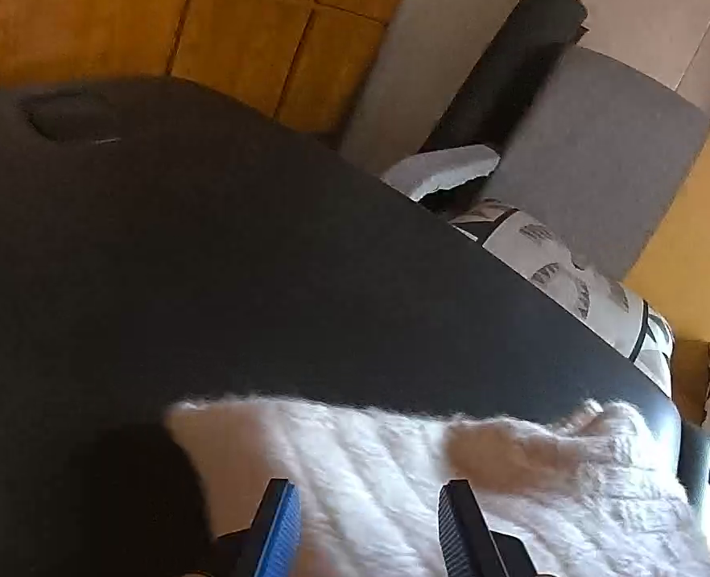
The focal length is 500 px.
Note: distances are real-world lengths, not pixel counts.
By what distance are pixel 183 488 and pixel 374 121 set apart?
1477 millimetres

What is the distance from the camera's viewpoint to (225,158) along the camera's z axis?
546 mm

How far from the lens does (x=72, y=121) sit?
519 mm

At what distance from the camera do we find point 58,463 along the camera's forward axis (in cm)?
19.9

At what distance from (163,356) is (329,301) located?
144 millimetres

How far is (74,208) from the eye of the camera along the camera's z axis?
0.37 metres

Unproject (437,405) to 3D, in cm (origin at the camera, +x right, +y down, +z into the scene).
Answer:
(5.7, 7.9, 32.9)

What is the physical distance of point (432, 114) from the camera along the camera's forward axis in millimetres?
1431

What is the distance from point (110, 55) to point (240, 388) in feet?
2.52

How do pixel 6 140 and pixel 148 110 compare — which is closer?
pixel 6 140

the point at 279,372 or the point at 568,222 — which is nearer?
the point at 279,372

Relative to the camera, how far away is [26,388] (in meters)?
0.22

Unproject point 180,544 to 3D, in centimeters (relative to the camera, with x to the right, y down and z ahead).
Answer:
(-8.0, 11.2, 19.1)

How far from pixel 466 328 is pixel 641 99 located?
35.51 inches

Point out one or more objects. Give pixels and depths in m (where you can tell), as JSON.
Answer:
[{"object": "dark oval table", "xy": [97, 249], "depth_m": 0.341}, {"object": "patterned white pillow", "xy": [580, 282], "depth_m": 0.826}, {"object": "fluffy white knitted garment", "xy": [378, 550]}]

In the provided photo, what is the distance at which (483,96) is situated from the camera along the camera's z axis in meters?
1.14

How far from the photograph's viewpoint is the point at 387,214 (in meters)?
0.56

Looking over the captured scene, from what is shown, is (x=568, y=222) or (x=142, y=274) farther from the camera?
(x=568, y=222)
